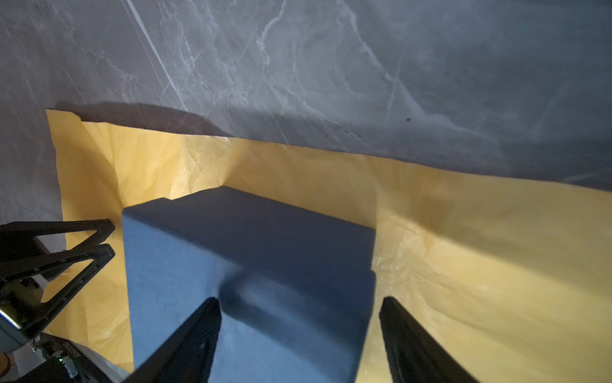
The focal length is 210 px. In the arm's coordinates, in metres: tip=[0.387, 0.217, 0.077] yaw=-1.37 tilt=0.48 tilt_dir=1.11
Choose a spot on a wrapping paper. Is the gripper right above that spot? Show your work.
Wrapping paper: pixel (494, 259)
Spot straight below the gripper: (300, 309)
Offset right in the picture: about 0.089 m
Offset up in the picture: about 0.010 m
Picture right, in the arm's axes = (cos(yaw), sin(yaw)) = (cos(-1.37), sin(-1.37)) = (0.199, -0.980)
Picture up, in the arm's axes = (-sin(yaw), cos(yaw)) = (0.980, 0.199)
Move = offset right * picture right + offset up * picture up = 0.089 * (0.199, -0.980) + 0.010 * (0.980, 0.199) = (0.028, -0.085) m
New position = tip + move = (0.387, 0.217) + (0.028, -0.085) = (0.415, 0.132) m
Distance to move = sqrt(0.028^2 + (-0.085)^2) = 0.089 m
Lined up (within 0.02 m)? 0.089 >= 0.02, so no
